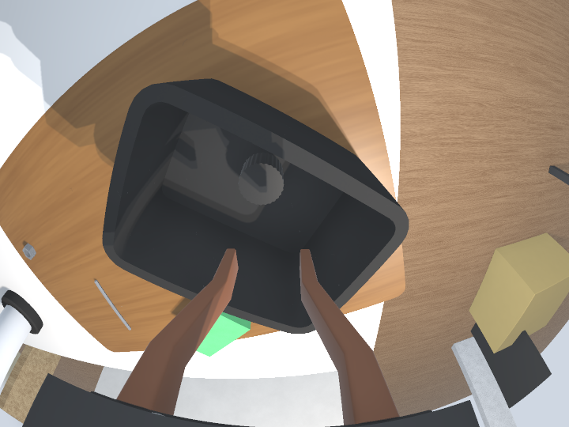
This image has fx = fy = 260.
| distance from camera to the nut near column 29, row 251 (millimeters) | 195 |
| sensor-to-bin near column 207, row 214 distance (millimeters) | 184 |
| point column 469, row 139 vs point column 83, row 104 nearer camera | point column 83, row 104 |
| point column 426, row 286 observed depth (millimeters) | 1350 |
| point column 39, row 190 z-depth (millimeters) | 169 |
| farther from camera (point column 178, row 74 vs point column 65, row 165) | point column 65, row 165 |
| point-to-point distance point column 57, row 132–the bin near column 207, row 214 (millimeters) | 146 |
